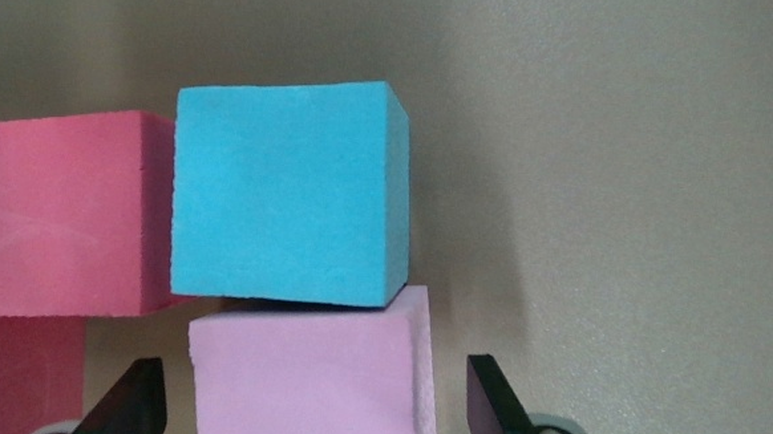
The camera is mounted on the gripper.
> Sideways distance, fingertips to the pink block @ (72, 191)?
70 mm left
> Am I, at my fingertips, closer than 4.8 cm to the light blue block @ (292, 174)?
nope
